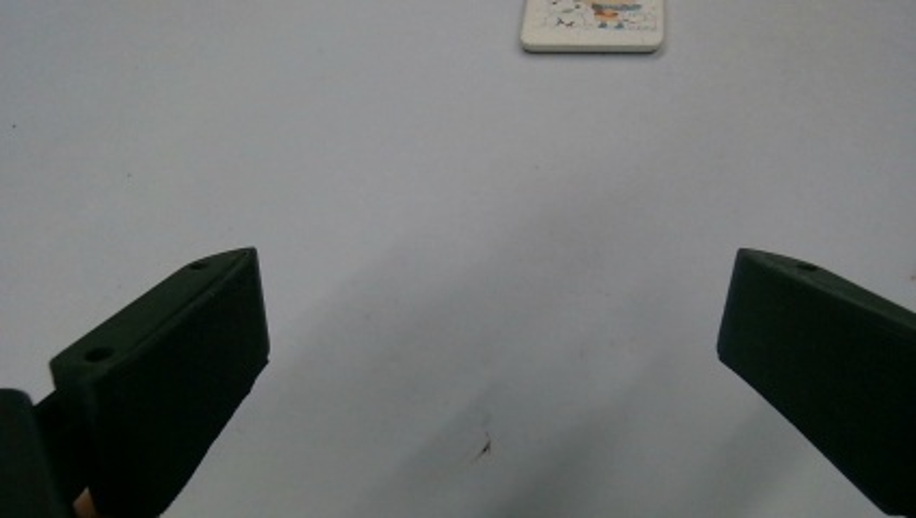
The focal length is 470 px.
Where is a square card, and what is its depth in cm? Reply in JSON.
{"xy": [567, 26], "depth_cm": 19.6}
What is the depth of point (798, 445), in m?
0.121
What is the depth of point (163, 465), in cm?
6.4
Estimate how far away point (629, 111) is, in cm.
17.8
